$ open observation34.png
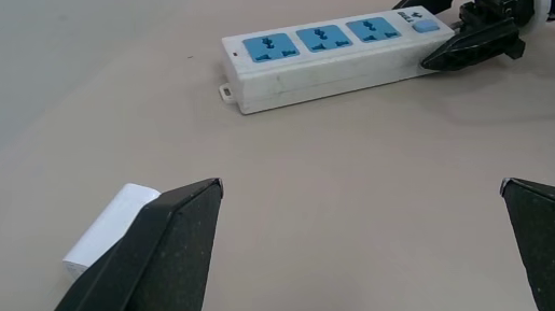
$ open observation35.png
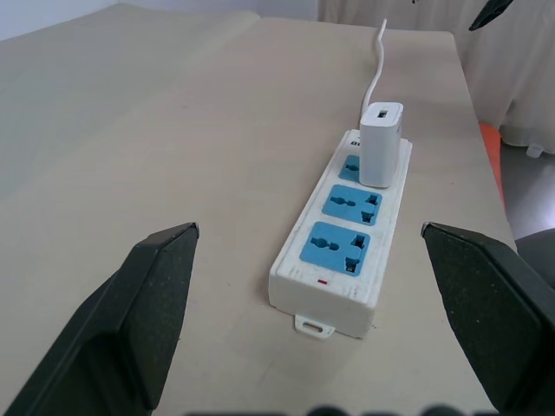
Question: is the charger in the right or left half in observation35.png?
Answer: Right

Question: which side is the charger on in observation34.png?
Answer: Left

